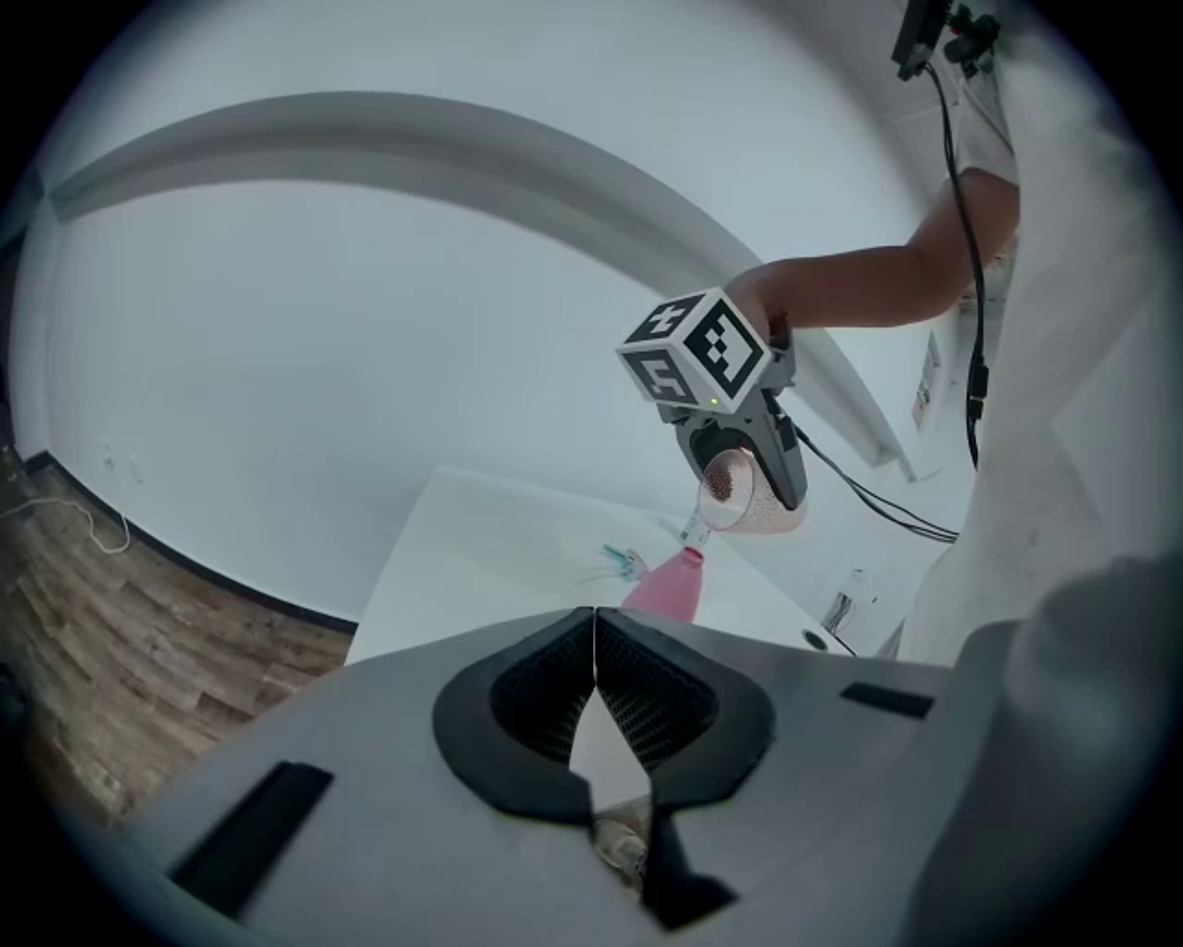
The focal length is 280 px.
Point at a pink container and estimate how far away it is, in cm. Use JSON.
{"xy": [670, 585], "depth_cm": 26.1}
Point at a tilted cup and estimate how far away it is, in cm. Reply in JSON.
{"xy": [755, 491], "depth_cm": 23.1}
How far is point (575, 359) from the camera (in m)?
0.62
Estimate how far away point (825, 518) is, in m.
1.21
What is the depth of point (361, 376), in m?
0.50
